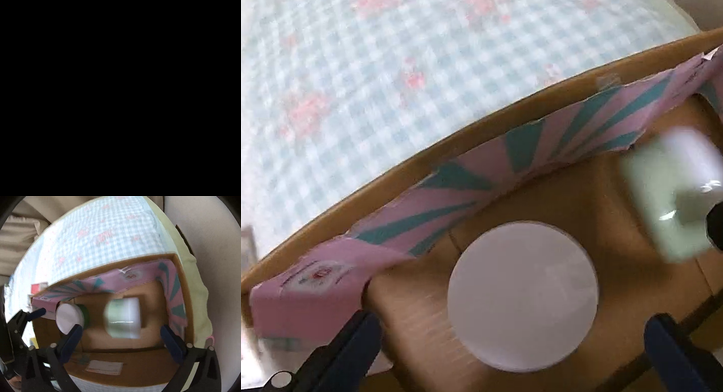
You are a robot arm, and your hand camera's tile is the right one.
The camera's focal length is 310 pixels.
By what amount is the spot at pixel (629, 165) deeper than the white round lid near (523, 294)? 2.2in
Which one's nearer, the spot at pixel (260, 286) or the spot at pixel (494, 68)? the spot at pixel (260, 286)
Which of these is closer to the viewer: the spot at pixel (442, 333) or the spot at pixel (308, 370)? the spot at pixel (308, 370)
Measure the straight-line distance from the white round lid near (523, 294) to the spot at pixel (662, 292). 4.3in
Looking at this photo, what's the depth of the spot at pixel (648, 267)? 7.0in
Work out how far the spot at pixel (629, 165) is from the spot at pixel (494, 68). 4.6in
